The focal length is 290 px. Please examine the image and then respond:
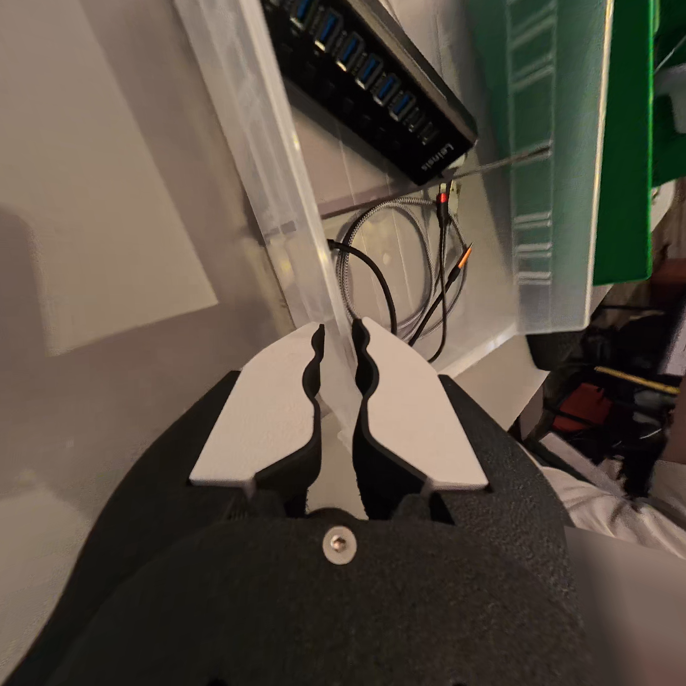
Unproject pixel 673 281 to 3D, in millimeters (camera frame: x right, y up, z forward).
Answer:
(2761, 512, 2404)

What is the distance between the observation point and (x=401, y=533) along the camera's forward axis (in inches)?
2.00

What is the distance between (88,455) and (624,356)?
84.67 inches

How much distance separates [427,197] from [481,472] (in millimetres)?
237

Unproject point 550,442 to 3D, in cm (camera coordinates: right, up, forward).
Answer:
(126.3, -60.7, 175.0)

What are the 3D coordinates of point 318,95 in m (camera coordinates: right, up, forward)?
(-0.015, 0.148, 0.173)

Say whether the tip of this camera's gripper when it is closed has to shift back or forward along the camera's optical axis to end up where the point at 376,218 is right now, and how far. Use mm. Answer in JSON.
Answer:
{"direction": "forward", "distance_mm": 79}

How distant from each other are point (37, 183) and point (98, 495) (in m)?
0.168

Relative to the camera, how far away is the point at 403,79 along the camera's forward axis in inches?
6.22

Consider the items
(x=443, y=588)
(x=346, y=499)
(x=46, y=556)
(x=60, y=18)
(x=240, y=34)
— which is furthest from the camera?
(x=346, y=499)

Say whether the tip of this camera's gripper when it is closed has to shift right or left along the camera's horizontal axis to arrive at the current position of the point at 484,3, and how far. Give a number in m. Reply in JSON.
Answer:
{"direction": "right", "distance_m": 0.102}

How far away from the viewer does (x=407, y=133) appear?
0.189m

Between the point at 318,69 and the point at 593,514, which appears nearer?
the point at 318,69

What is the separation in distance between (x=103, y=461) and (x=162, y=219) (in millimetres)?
144

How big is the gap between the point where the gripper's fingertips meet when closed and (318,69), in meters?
0.141

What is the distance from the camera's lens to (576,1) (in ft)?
0.563

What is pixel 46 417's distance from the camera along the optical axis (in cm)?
15.2

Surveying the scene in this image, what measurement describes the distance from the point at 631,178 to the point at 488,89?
13.3cm

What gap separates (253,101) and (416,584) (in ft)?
0.517

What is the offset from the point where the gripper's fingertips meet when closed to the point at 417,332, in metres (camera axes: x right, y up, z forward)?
(0.068, 0.001, 0.114)

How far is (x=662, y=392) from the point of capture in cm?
140.3

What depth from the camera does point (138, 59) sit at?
0.463ft

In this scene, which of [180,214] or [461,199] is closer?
[180,214]

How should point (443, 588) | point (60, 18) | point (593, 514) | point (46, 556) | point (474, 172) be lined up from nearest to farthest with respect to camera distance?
point (443, 588)
point (60, 18)
point (46, 556)
point (474, 172)
point (593, 514)

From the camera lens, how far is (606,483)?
1556 millimetres

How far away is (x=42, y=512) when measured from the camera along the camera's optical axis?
15.9 centimetres

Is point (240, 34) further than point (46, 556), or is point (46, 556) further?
point (46, 556)
